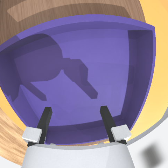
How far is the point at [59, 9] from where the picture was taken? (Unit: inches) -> Around 2.5 in.
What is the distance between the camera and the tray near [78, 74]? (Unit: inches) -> The tray near [78, 74] sits about 3.9 in away.
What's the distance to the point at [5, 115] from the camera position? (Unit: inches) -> 11.3 in from the camera.
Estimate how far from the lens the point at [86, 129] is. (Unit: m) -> The depth is 0.158 m.
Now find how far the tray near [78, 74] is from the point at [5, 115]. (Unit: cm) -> I'd say 54.4 cm.
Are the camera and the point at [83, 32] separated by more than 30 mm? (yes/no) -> yes
